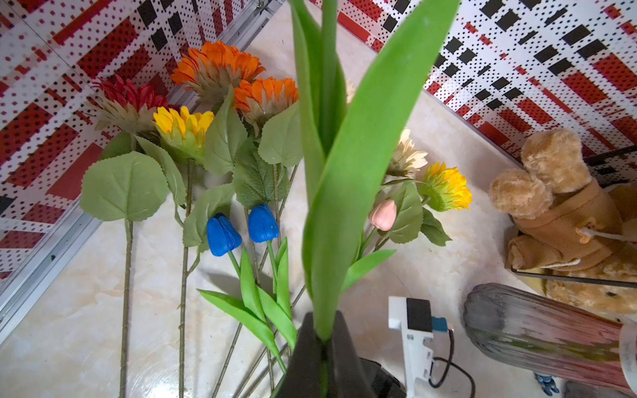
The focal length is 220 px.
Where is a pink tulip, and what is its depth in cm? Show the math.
Location: (383, 214)
Edges: (376, 227), (394, 202)
Apparent span = sqrt((394 - 376)^2 + (227 - 202)^2) = 31 px
Physical span: about 4.3 cm
Depth = focal length * physical span / apparent span = 220 * 4.3 / 31 = 30.5 cm
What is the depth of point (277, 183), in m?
0.283
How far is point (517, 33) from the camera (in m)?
0.334
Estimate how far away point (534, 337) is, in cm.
26.9
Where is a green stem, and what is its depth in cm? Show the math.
Location: (233, 259)
Edges: (229, 251), (240, 274)
Apparent span = sqrt((240 - 229)^2 + (274 - 251)^2) = 25 px
Physical span: about 2.8 cm
Depth = focal length * physical span / apparent span = 220 * 2.8 / 25 = 24.6 cm
